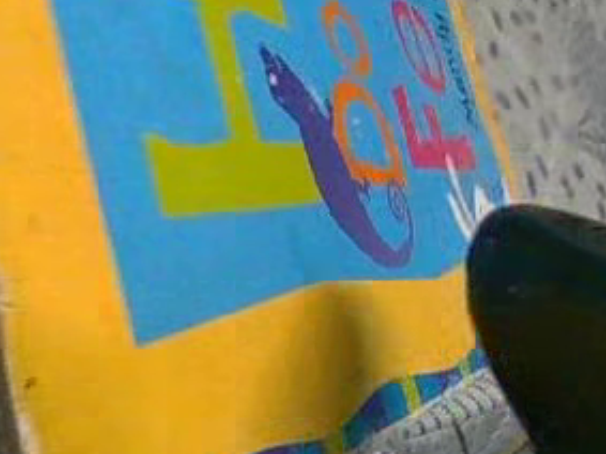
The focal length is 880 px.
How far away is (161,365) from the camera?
3.24 inches

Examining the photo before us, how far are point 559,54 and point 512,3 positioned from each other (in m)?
0.036

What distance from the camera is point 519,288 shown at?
9.7cm

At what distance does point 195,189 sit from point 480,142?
13.5 cm

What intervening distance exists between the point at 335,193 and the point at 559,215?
1.54 inches

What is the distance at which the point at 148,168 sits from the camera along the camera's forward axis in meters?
0.090

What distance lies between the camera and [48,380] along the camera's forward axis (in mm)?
69

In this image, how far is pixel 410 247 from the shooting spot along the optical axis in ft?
0.507

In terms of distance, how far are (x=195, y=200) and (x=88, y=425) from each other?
0.032 m

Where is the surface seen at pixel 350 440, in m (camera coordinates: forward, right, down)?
(0.115, 0.006, 0.027)

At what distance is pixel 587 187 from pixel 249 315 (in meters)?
0.227

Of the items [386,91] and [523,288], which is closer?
[523,288]

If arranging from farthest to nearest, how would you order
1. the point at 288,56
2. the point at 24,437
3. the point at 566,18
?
the point at 566,18 > the point at 288,56 > the point at 24,437

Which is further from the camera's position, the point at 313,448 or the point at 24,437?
the point at 313,448

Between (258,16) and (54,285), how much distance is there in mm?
66

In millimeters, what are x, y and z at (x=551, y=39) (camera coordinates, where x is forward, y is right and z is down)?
(327, 88, -68)

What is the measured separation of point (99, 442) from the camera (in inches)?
2.85

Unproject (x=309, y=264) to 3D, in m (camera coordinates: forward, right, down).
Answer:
(0.117, 0.000, 0.005)

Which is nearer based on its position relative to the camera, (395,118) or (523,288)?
(523,288)

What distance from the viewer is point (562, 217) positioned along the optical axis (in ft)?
0.324

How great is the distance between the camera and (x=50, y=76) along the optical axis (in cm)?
7.9

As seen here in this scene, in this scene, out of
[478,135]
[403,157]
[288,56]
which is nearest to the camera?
[288,56]

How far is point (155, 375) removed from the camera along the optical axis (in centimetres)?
8.1
